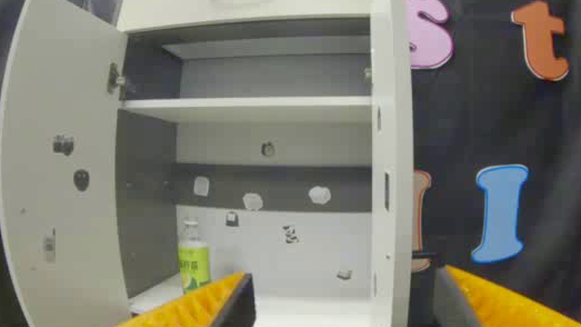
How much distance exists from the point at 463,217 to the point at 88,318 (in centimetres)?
92.9

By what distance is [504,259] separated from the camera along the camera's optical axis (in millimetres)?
878

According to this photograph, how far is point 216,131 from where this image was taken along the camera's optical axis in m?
0.899

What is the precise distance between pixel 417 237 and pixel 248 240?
17.58 inches

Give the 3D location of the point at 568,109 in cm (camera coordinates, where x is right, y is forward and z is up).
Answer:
(83.2, 82.3, 16.5)

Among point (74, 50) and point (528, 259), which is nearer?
point (74, 50)

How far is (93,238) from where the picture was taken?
1.827 ft

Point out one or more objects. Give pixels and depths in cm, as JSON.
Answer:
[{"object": "bottle", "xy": [192, 263], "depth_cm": 74.4}]

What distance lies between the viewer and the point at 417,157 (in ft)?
2.897

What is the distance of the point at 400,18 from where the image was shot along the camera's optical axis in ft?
0.940

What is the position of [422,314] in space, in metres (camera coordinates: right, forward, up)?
(0.367, 0.914, -0.516)

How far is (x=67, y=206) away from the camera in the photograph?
49.0 cm

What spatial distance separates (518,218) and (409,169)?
0.822 m

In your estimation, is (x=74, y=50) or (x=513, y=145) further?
(x=513, y=145)

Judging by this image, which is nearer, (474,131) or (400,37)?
(400,37)

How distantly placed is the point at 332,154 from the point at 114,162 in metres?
0.495

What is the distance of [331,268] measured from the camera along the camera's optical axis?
2.824 feet

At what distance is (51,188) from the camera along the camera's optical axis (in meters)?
0.455
